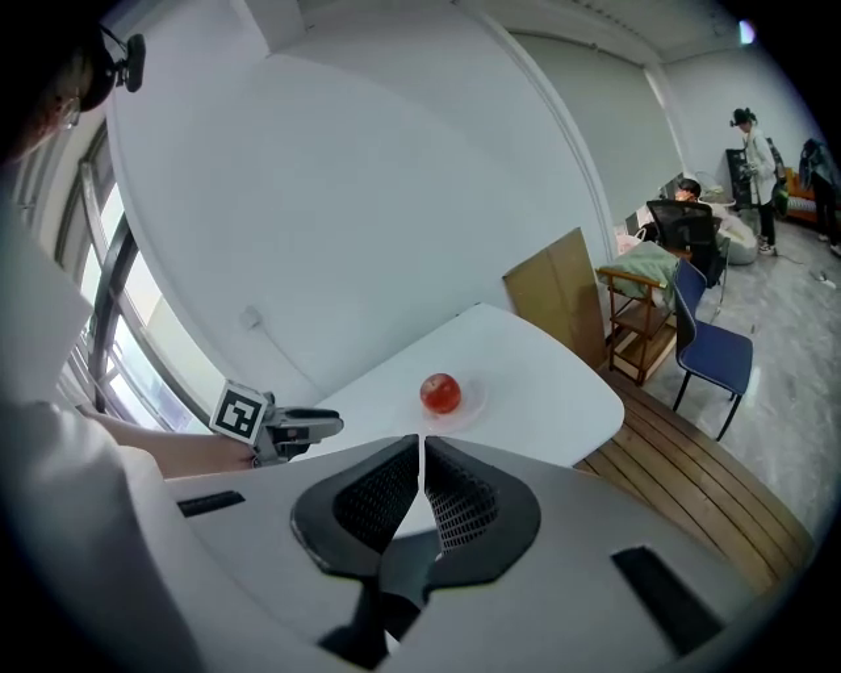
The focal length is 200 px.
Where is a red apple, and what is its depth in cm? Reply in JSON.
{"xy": [439, 391], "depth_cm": 35.5}
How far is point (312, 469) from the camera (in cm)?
6.3
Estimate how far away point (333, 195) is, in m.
0.63
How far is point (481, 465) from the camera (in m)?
0.07
